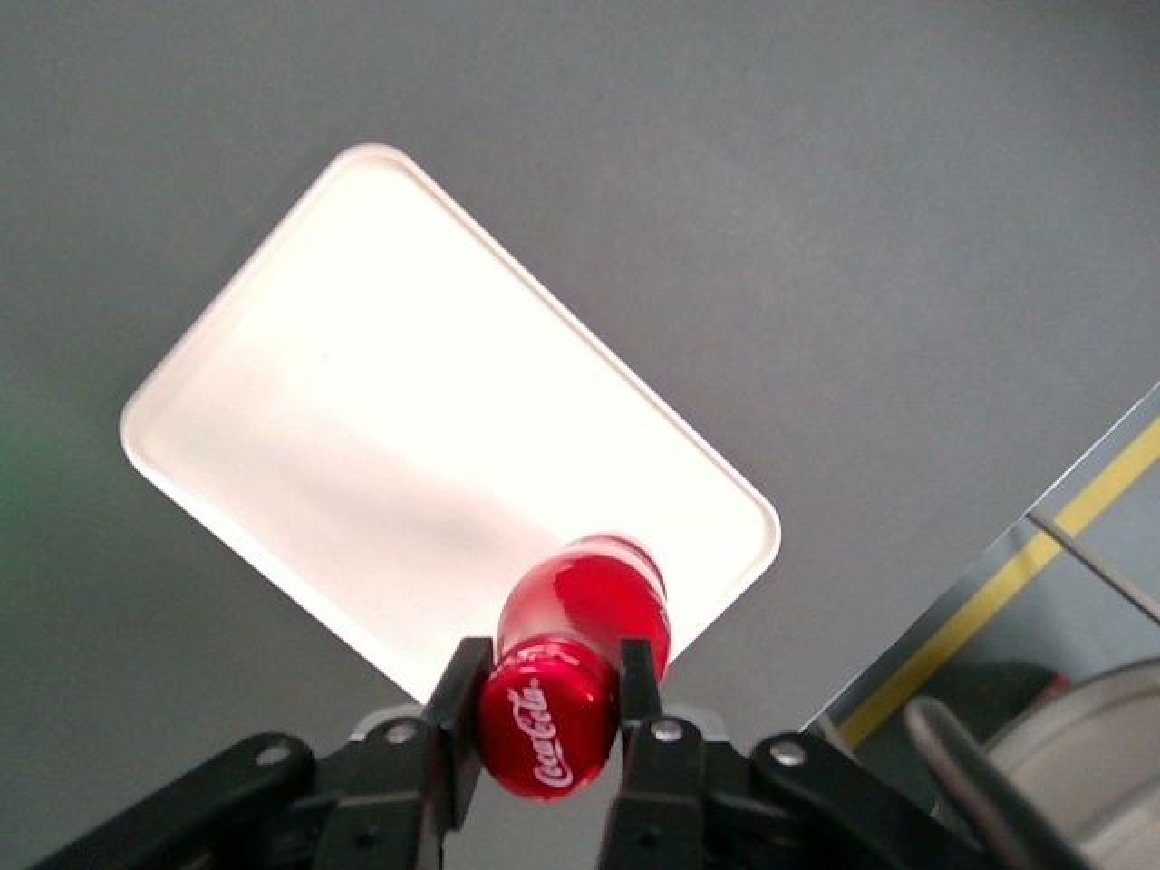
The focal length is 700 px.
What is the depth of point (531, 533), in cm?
46.5
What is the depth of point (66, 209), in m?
0.42
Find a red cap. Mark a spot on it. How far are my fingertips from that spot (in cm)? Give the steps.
Where the fingertips would meet: at (544, 676), depth ≈ 15.5 cm
Red cap: at (546, 733), depth ≈ 13.4 cm
Ahead = object depth - fingertip depth = 13.4 - 15.5 = -2.1 cm
Right of the fingertips ≈ 0.2 cm
Down from the fingertips ≈ 0.4 cm
Total distance = √(ahead² + right² + down²) = √((-2.1)² + 0.2² + 0.4²) = 2.1 cm
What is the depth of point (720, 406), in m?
0.46
